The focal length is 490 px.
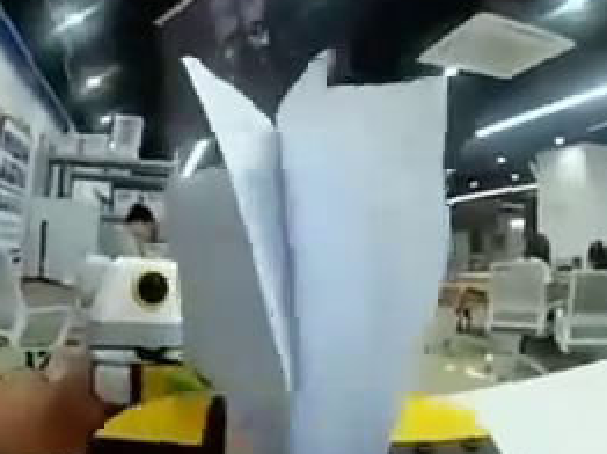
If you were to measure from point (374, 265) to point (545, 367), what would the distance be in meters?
3.65

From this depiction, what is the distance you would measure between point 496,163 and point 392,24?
2.41 m

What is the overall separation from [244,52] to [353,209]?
36.24 inches

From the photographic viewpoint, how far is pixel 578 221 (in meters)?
4.93

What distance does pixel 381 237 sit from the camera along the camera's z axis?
8.2cm

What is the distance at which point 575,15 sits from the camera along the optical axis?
288.4 centimetres

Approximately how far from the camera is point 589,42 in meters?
3.29

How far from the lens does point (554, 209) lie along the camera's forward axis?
496.1cm

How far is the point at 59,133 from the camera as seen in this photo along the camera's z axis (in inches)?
182.10

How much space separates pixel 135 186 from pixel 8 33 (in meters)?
2.23

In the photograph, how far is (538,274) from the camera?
11.064ft

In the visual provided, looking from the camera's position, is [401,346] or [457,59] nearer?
[401,346]

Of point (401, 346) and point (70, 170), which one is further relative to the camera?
point (70, 170)

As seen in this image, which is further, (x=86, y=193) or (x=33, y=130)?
(x=86, y=193)

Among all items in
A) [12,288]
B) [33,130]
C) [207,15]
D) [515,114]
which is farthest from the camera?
[515,114]

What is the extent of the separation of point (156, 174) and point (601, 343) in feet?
13.86

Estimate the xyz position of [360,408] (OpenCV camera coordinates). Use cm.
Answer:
(1.0, 3.2, 8.2)

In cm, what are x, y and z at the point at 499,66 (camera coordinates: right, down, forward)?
(156.0, -124.0, 348.3)

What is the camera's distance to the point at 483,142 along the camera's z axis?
203.85 inches

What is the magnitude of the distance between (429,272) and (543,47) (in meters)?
3.66

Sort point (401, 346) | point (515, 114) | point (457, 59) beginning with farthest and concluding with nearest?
1. point (515, 114)
2. point (457, 59)
3. point (401, 346)

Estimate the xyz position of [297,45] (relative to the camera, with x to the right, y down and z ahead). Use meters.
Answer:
(-0.010, -0.325, 0.832)

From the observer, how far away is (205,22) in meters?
1.00
